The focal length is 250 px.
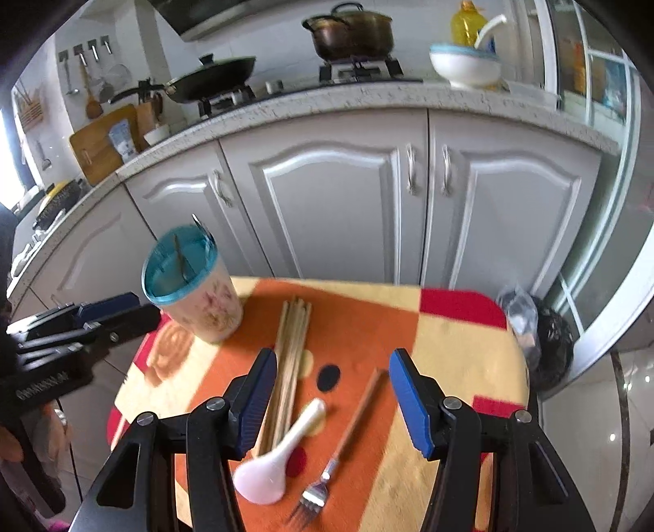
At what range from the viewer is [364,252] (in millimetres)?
636

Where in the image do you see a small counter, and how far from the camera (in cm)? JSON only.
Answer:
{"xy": [462, 352], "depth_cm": 26.9}

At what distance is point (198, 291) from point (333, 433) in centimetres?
22.1

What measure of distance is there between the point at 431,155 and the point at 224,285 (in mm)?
428

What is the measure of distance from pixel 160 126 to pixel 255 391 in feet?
3.538

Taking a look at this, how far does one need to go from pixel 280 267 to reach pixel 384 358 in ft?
1.736

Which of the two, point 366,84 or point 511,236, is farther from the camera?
point 511,236

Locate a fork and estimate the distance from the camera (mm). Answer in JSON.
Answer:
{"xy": [339, 450], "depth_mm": 221}

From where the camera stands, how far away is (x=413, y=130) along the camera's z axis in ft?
1.229

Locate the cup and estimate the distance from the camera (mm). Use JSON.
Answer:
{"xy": [196, 287], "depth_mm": 263}

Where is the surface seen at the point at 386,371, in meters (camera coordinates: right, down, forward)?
(0.066, 0.093, 0.275)

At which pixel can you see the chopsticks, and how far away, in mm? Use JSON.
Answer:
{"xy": [290, 364], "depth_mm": 299}

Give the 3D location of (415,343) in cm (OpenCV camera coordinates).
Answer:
(10.6, 6.5, 29.2)

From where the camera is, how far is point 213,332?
32.6 cm

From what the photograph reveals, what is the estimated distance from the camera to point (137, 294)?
70.1cm

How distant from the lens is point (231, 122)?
39.5cm

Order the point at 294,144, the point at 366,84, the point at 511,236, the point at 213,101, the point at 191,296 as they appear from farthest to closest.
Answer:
the point at 213,101, the point at 511,236, the point at 294,144, the point at 366,84, the point at 191,296

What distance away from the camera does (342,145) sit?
431 mm

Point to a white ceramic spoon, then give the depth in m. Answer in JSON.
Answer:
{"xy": [274, 458], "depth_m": 0.215}

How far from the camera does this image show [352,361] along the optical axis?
0.292 m

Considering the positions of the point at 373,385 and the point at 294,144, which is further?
the point at 294,144

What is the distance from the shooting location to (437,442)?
0.058m
